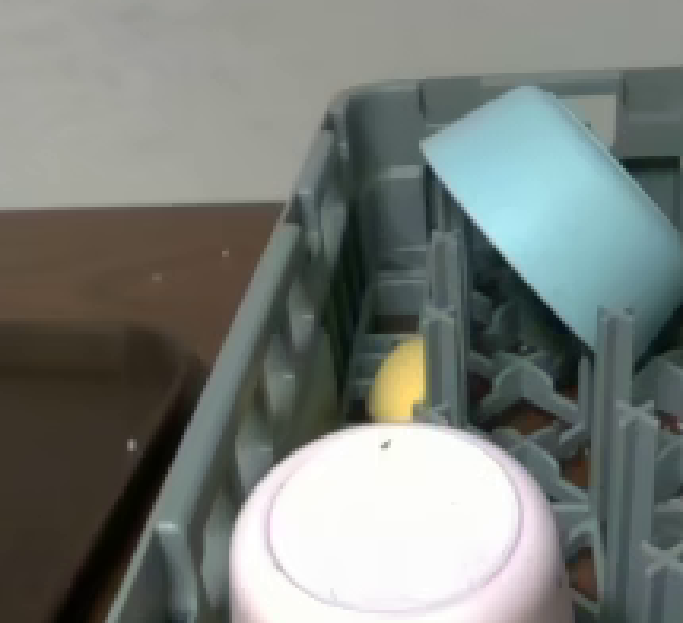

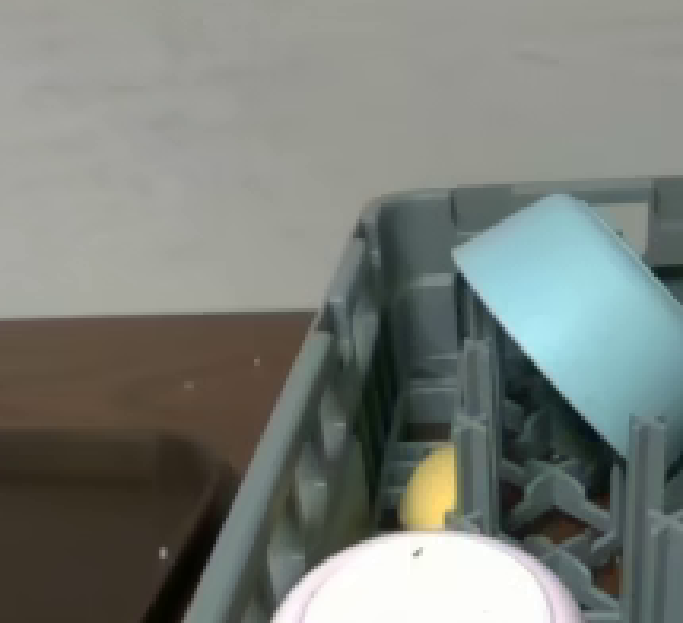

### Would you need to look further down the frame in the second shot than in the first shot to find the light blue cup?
yes

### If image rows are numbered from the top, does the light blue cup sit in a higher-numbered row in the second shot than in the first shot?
yes

